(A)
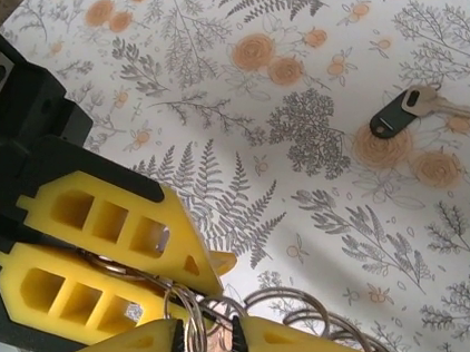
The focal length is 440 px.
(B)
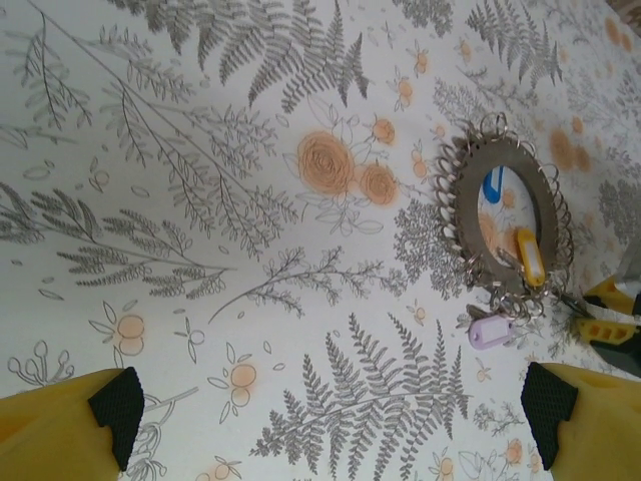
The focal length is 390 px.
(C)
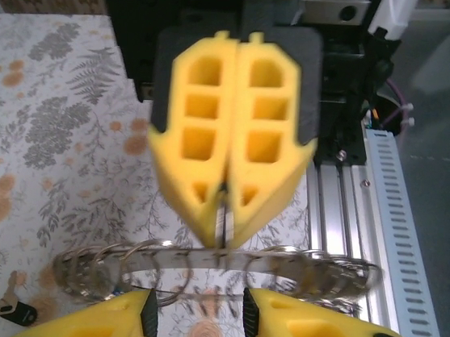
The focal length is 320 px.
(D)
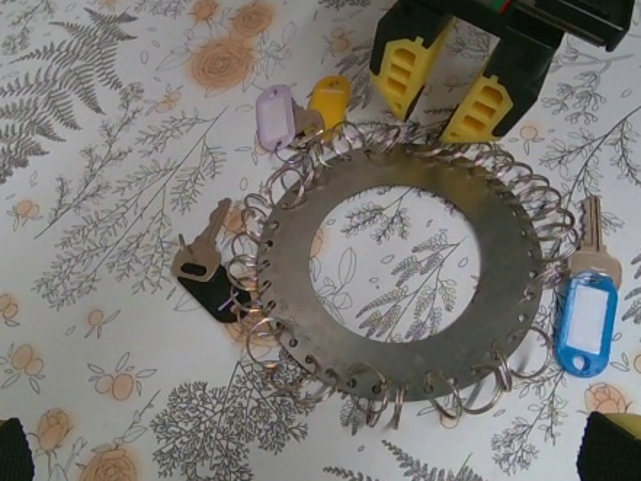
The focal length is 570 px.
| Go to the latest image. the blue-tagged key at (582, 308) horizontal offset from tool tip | right 13cm |
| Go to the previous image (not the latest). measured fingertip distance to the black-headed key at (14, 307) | 36cm |
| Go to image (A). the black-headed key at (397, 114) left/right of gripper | right |
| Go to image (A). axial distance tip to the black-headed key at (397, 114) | 24cm |
